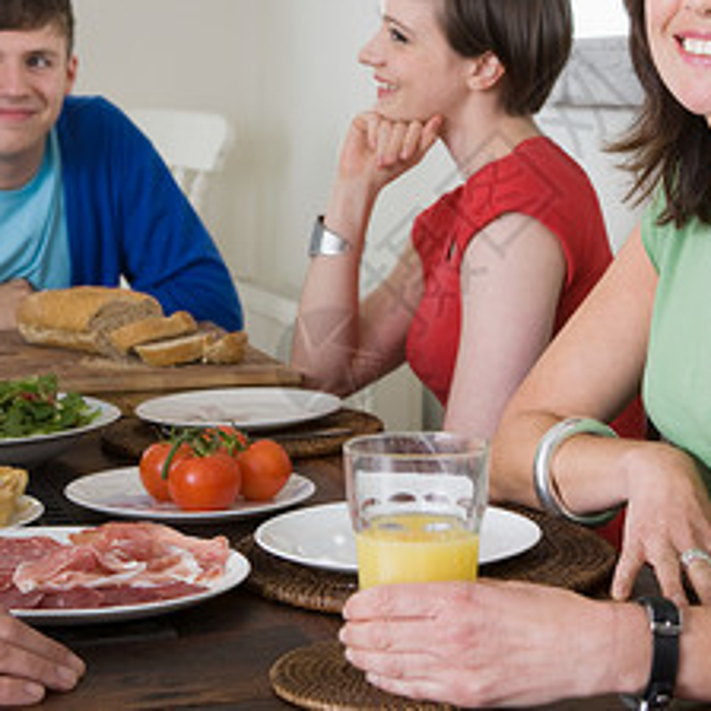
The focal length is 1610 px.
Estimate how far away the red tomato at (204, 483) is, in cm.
138.2
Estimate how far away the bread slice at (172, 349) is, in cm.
205.7
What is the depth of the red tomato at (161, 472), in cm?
141.5
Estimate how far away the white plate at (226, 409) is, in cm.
184.4
